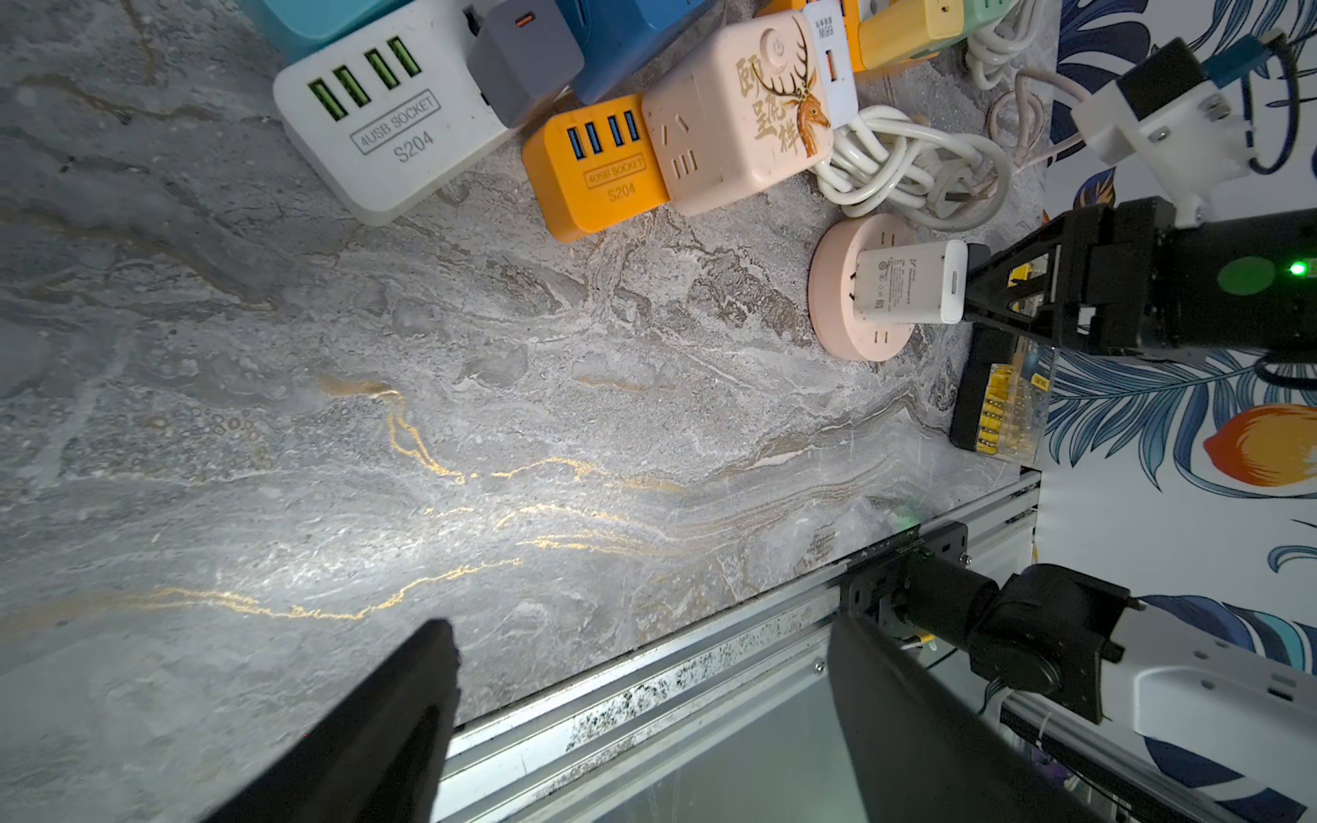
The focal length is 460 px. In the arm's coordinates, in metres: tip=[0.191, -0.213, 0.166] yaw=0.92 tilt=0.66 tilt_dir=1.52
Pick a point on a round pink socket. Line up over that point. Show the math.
Round pink socket: pixel (872, 341)
Where the gripper would land: (478, 468)
Gap right in the image ≈ 0.277 m
Gap up in the image ≈ 0.055 m
Image right, in the arm's axes = (cos(yaw), sin(yaw)) = (cos(0.92), sin(0.92)) = (0.606, 0.796)
Image up, in the arm's axes = (-sin(yaw), cos(yaw)) = (-0.796, 0.606)
Move = gap right × image right + gap up × image up = 0.277 × (0.606, 0.796) + 0.055 × (-0.796, 0.606) = (0.124, 0.254) m
Goal = tip + move = (0.191, -0.213) + (0.124, 0.254) = (0.315, 0.041) m
Distance to move = √(0.124² + 0.254²) = 0.283 m
Lined up to begin with (within 0.02 m)? 0.283 ≥ 0.02, so no
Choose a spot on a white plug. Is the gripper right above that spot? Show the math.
White plug: pixel (910, 282)
Where the gripper would land: (478, 468)
Gap right in the image ≈ 0.258 m
Gap up in the image ≈ 0.091 m
Image right, in the arm's axes = (cos(yaw), sin(yaw)) = (cos(0.92), sin(0.92)) = (0.606, 0.796)
Image up, in the arm's axes = (-sin(yaw), cos(yaw)) = (-0.796, 0.606)
Move = gap right × image right + gap up × image up = 0.258 × (0.606, 0.796) + 0.091 × (-0.796, 0.606) = (0.084, 0.261) m
Goal = tip + move = (0.191, -0.213) + (0.084, 0.261) = (0.275, 0.048) m
Distance to move = √(0.084² + 0.261²) = 0.274 m
Lined up (within 0.02 m)? 0.274 ≥ 0.02, so no
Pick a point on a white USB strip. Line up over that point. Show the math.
White USB strip: pixel (385, 135)
Where the gripper would land: (478, 468)
Gap right in the image ≈ -0.033 m
Gap up in the image ≈ 0.129 m
Image right, in the arm's axes = (cos(yaw), sin(yaw)) = (cos(0.92), sin(0.92)) = (0.606, 0.796)
Image up, in the arm's axes = (-sin(yaw), cos(yaw)) = (-0.796, 0.606)
Move = gap right × image right + gap up × image up = -0.033 × (0.606, 0.796) + 0.129 × (-0.796, 0.606) = (-0.123, 0.052) m
Goal = tip + move = (0.191, -0.213) + (-0.123, 0.052) = (0.068, -0.161) m
Distance to move = √((-0.123)² + 0.052²) = 0.134 m
Lined up to begin with (within 0.02 m)? 0.134 ≥ 0.02, so no
